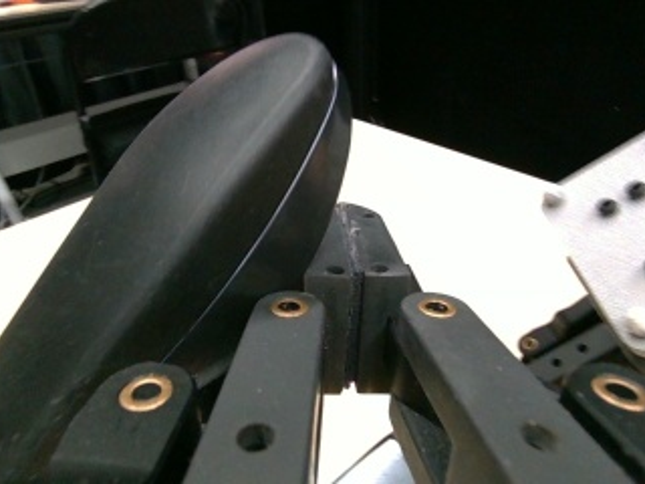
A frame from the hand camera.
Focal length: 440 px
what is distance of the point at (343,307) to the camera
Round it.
3 inches
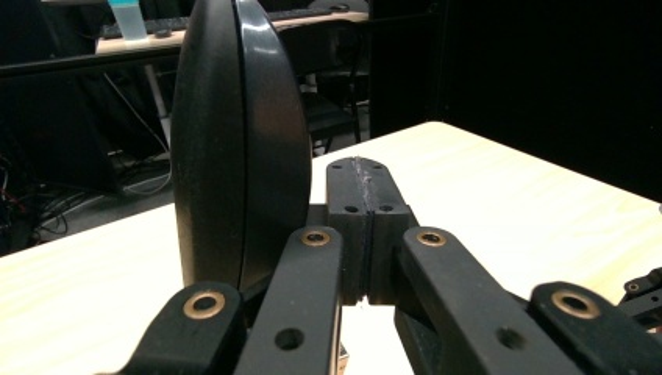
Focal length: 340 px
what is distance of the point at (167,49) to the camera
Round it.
40 inches
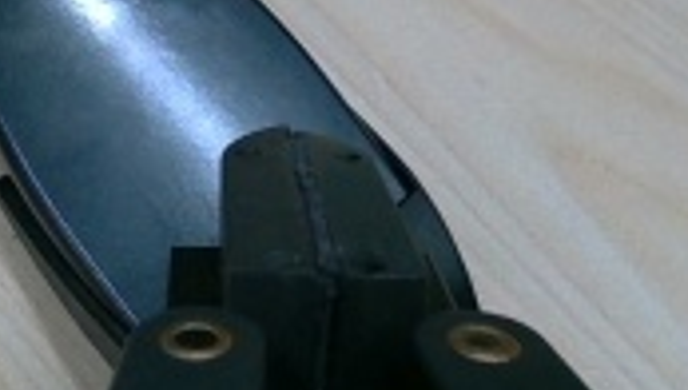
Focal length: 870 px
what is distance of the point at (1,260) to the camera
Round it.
5 inches
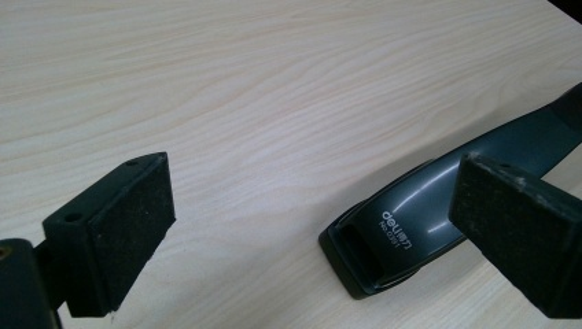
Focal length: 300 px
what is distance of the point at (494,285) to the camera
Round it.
8 inches
